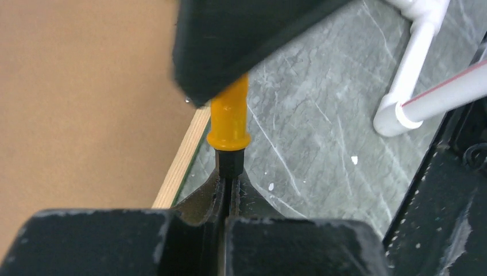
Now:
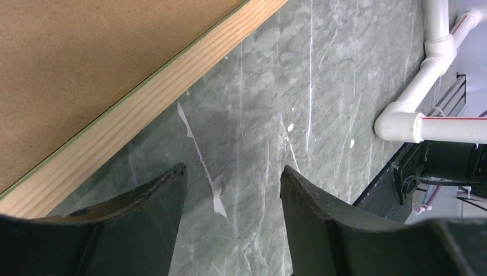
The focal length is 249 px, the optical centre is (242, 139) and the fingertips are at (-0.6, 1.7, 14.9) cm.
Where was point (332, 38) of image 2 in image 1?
[275, 100]
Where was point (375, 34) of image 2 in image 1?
[322, 61]
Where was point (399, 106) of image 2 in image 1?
[386, 100]
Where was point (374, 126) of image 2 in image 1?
[374, 129]
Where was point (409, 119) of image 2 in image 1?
[391, 112]
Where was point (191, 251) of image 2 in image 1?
out of view
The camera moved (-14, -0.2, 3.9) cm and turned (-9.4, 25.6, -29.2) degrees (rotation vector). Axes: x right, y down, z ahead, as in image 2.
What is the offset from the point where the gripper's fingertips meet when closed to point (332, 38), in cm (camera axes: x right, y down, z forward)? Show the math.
Same point in image 1: (275, 100)
Lens distortion: small
Without the rotation = (275, 100) rotated by (9.4, -25.6, 29.2) degrees = (192, 50)
Disparity in x = 192 - 332 = -140 px
Pixels from centre = 192 - 242 = -50 px
Depth = (focal length * move right - pixels from centre * move ahead) / disparity = (249 * (-14) - (-50) * 3.9) / (-140) = (-3486 - (-195)) / (-140) = -3291 / (-140) = 23.5 cm
Right of the camera = (x - centre x) * depth / focal length = (332 - 242) * 23.5 / 249 = 8.5 cm
Down from the camera = (y - centre y) * depth / focal length = (38 - 139) * 23.5 / 249 = -9.5 cm
From the fingertips = (right, down, depth) - fingertips = (8.5, -9.5, 23.5) - (-0.6, 1.7, 14.9) = (9.1, -11.2, 8.6) cm
Between the fingers? no
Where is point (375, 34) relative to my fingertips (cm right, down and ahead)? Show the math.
Same point in image 1: (322, 61)
Lens distortion: small
Without the rotation = (322, 61) rotated by (9.4, -25.6, 29.2) degrees = (251, 44)
Disparity in x = 251 - 375 = -124 px
Pixels from centre = 251 - 242 = 9 px
Depth = (focal length * move right - pixels from centre * move ahead) / disparity = (249 * (-14) - 9 * 3.9) / (-124) = (-3486 - 35.1) / (-124) = -3521.1 / (-124) = 28.4 cm
Right of the camera ≈ 15.3 cm
Down from the camera ≈ -12.2 cm
From the fingertips = (right, down, depth) - fingertips = (15.3, -12.2, 28.4) - (-0.6, 1.7, 14.9) = (15.9, -13.9, 13.5) cm
Between the fingers? no
